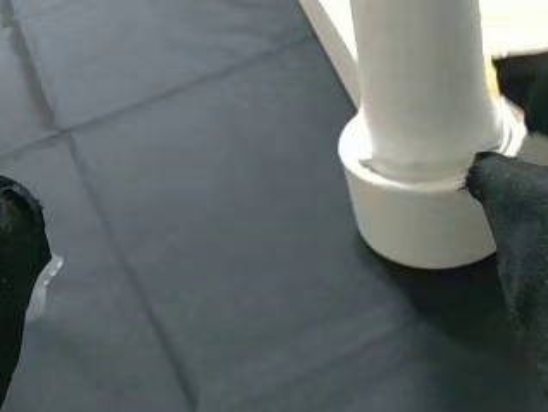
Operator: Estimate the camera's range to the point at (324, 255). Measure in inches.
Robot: 10.0
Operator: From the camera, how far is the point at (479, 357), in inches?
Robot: 8.2
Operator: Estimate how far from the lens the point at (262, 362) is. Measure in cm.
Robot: 22.1
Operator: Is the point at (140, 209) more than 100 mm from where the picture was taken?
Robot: Yes
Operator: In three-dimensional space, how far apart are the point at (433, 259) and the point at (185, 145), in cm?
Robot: 14.2
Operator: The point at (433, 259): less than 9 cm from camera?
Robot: No
